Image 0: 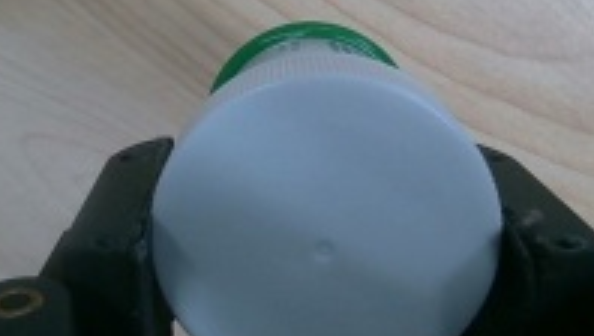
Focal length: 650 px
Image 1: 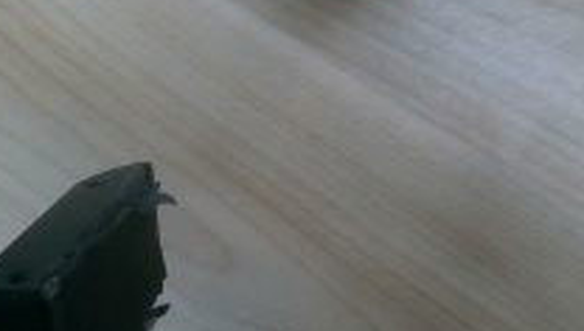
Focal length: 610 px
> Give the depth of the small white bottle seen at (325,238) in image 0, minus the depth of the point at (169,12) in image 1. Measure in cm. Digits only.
-4.6
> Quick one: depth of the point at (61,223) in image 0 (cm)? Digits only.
21.3
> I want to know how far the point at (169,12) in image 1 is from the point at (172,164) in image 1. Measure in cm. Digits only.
3.1
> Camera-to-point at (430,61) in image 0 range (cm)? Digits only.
19.7
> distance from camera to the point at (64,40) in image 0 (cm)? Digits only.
19.5
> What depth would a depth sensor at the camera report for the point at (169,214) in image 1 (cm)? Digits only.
13.0
